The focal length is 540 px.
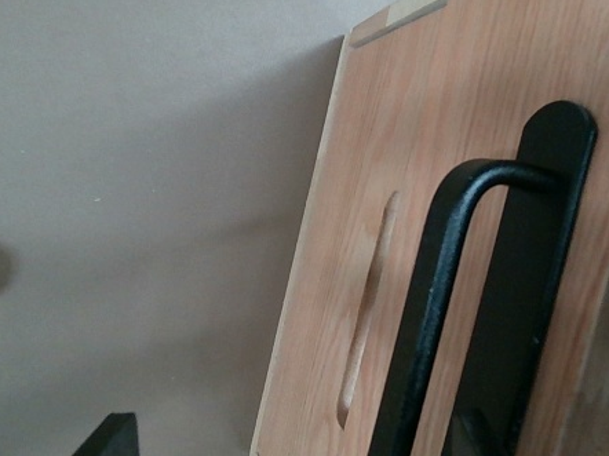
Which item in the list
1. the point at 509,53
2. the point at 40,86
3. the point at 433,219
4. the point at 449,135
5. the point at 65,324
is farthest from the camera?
the point at 65,324

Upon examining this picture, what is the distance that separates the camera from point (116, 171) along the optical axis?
1.193ft

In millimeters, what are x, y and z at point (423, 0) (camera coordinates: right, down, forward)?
(61, -117, 269)

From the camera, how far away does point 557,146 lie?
0.15 metres

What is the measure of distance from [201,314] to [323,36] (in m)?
0.22

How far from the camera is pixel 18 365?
367 millimetres

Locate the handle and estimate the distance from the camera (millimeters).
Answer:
(430, 298), 143 millimeters

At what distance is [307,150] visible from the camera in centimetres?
39.5

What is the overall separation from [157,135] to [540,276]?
0.940ft

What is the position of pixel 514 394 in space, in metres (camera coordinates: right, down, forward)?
(0.059, 0.047, 0.146)

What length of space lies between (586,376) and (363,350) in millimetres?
138

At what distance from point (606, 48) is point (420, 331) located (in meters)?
0.09

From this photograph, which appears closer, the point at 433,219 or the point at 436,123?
the point at 433,219

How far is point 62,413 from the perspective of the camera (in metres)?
0.38

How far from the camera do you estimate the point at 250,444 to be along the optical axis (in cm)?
42.0

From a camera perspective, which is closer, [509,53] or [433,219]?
[433,219]

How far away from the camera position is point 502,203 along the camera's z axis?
16.8 centimetres

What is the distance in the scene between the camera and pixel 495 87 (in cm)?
19.1
